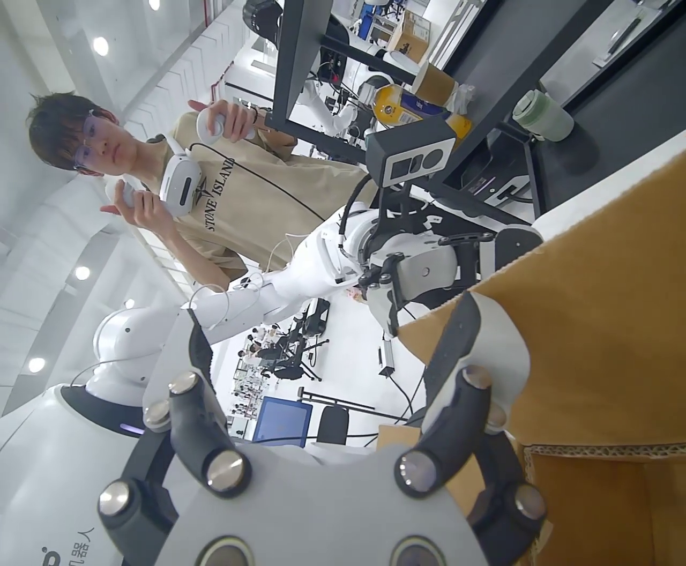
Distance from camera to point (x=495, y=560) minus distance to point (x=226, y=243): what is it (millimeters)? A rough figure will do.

-654 mm

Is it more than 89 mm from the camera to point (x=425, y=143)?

yes

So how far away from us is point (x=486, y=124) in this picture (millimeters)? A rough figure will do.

382 mm

